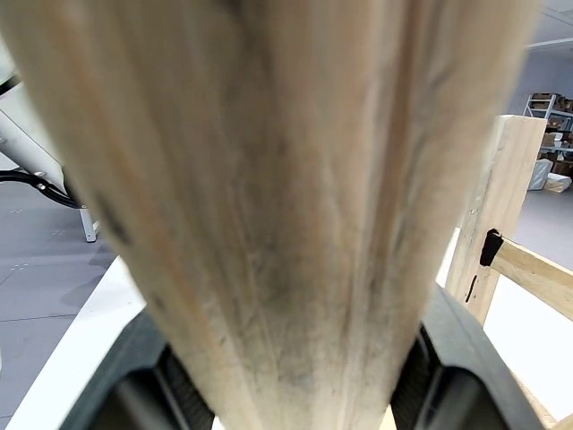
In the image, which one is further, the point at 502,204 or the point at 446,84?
the point at 502,204

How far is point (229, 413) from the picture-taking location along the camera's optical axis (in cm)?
6.6

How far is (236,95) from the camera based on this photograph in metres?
0.039

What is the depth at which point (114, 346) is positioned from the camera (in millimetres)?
61

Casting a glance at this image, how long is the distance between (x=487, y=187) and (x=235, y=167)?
0.232 metres

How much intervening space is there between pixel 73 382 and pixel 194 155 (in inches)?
11.89

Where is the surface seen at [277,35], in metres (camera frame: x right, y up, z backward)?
(-0.002, 0.026, -0.036)

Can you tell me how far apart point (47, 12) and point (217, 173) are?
0.029m

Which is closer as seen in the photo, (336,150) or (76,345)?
(336,150)

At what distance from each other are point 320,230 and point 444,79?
0.029 meters

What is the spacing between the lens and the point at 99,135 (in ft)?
0.131

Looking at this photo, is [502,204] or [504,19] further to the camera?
[502,204]

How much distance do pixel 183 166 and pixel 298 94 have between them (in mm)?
21

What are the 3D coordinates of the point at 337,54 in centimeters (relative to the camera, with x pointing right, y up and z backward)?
(0.6, 2.4, -3.8)

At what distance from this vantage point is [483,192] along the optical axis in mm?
212

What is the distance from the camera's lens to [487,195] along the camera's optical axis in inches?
8.40

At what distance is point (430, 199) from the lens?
0.047m

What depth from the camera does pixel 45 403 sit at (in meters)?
0.218

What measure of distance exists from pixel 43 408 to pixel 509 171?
417 millimetres

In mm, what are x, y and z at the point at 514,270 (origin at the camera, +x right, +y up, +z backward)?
(167, -31, -206)

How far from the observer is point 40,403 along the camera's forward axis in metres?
0.218
